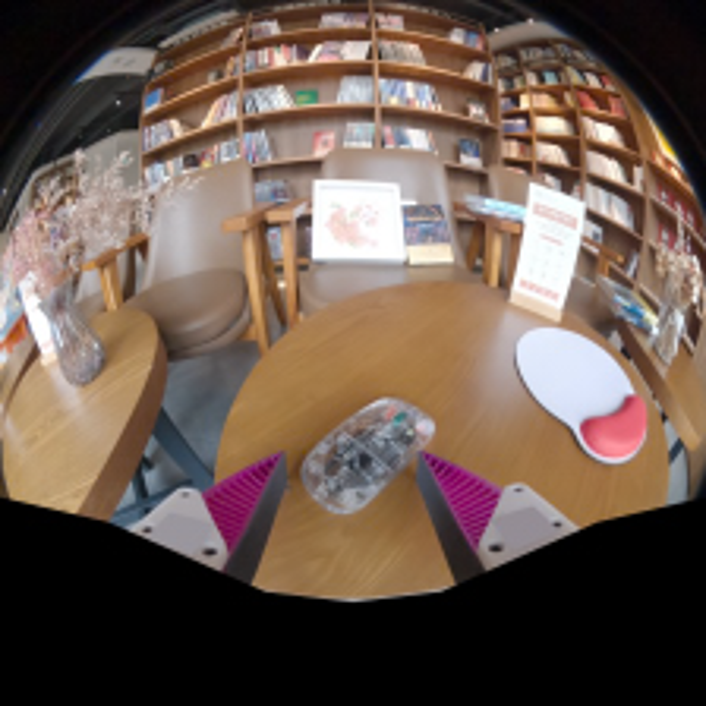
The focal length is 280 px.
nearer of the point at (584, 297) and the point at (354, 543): the point at (354, 543)
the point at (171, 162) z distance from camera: 125.7 cm
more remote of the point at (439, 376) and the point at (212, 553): the point at (439, 376)
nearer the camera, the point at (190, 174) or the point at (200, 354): the point at (200, 354)
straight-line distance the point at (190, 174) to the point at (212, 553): 118.7 cm
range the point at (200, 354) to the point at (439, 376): 59.6 cm
